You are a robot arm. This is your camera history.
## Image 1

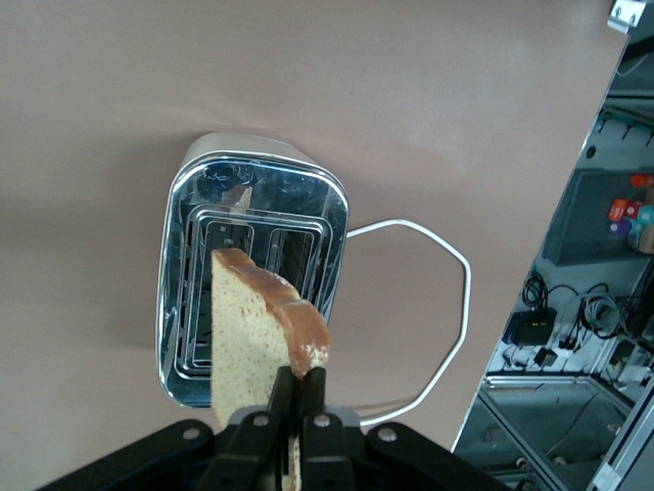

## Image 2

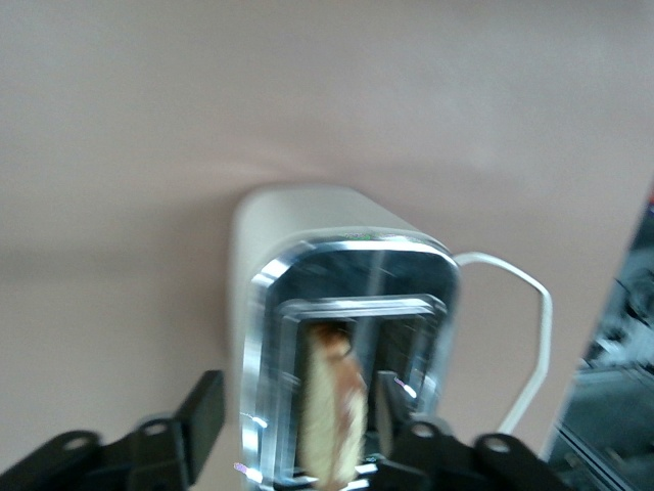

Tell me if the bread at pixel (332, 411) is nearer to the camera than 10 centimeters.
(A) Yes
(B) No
B
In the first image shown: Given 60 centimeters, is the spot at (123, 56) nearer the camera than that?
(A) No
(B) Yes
B
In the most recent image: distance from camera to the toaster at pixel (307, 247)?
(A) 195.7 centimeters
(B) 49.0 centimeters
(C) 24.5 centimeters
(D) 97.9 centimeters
C
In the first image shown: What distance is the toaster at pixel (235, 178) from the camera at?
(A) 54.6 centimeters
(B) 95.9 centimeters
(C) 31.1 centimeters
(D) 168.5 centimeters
C
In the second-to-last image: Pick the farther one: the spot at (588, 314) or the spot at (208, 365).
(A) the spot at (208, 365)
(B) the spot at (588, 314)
B
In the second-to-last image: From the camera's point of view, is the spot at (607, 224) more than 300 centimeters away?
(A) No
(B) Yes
A
